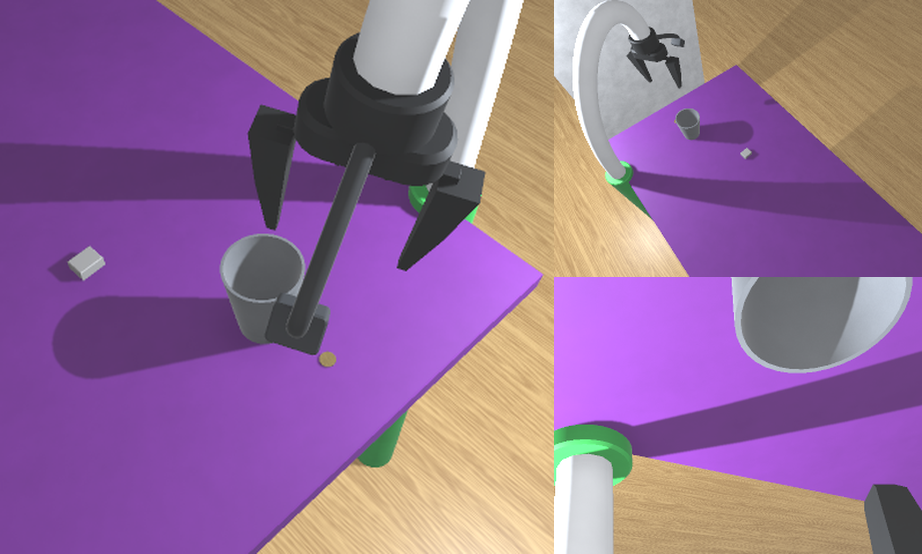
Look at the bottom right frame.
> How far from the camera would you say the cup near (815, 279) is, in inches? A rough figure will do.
11 in
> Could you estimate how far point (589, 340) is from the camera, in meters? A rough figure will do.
0.35 m
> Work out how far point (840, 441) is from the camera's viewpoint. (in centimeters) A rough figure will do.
53 cm
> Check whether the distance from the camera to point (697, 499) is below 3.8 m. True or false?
True
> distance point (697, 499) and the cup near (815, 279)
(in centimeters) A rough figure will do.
220 cm
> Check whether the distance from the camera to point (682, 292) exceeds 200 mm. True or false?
True
